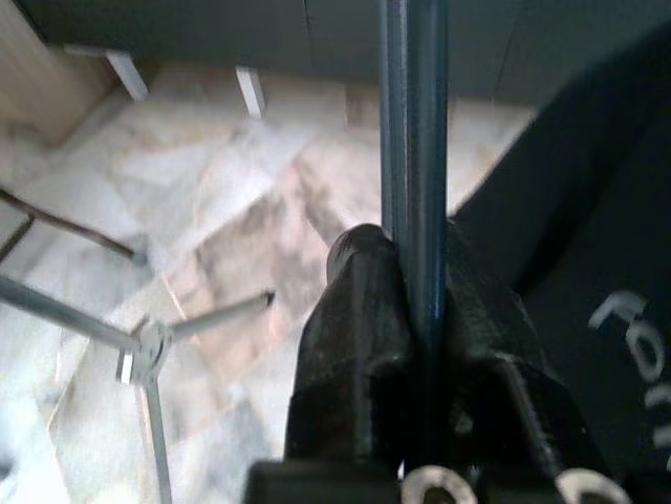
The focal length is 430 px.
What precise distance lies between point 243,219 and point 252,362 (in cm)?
35.2

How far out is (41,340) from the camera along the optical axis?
90.6 cm

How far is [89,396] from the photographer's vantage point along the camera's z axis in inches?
33.06

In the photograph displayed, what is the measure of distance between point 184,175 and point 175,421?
61.4 cm

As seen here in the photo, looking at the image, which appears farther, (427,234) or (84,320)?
(84,320)

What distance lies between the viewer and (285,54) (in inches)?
35.88

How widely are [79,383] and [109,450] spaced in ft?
0.518

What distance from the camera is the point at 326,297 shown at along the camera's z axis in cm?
6.8

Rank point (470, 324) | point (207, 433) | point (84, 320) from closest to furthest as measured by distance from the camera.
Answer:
point (470, 324) < point (84, 320) < point (207, 433)

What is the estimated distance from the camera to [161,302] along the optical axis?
36.42 inches

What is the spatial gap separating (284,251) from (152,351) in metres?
0.442

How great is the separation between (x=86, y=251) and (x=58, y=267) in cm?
7.0

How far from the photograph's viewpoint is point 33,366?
879mm

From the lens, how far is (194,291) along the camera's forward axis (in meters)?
0.934

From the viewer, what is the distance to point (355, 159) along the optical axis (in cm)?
109.3

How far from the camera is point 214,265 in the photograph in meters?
0.965

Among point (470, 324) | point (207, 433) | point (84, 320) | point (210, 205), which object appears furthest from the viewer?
point (210, 205)

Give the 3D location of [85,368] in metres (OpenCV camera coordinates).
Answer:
(-0.514, 0.240, 0.868)

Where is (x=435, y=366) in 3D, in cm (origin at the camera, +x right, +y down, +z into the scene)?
(1.5, 1.7, 6.3)

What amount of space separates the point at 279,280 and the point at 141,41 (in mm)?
664

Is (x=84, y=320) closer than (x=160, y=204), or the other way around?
(x=84, y=320)

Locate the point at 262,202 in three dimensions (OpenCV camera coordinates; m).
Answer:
(-0.179, -0.120, 1.045)
